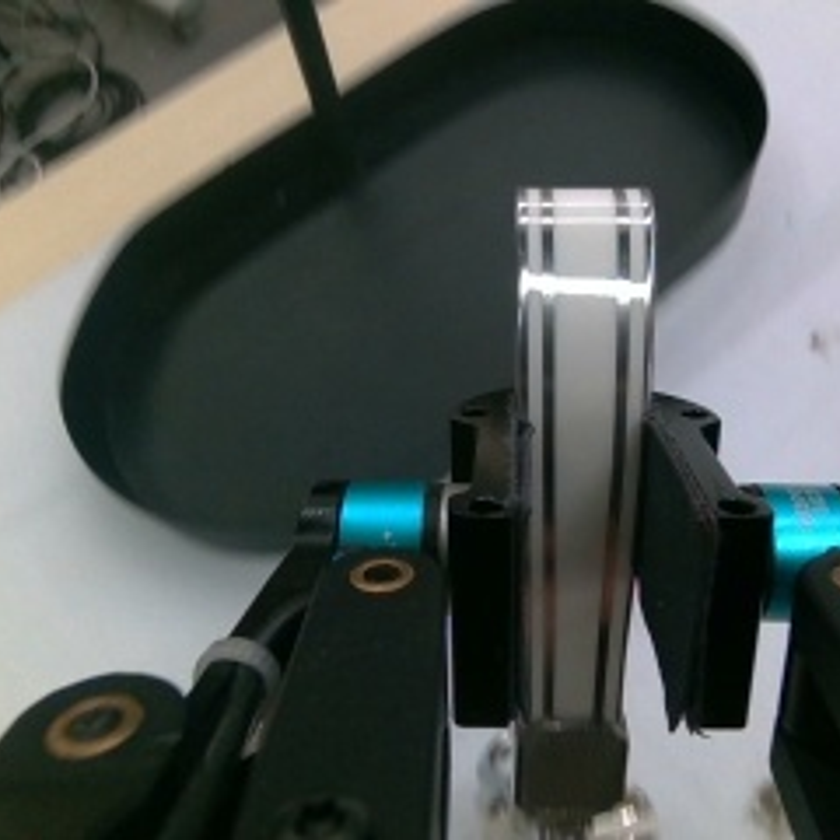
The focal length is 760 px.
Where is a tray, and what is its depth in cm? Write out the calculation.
Pixel: (295, 327)
Opposite edges: (100, 477), (738, 52)
Span in the image = sqrt((738 - 100)^2 + (477 - 52)^2) = 767 px
True span: about 30.0 cm
Distance = focal length * true span / span in the image = 760 * 30.0 / 767 = 29.7 cm
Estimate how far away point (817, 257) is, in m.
0.296
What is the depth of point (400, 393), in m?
0.282
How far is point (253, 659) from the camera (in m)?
0.067
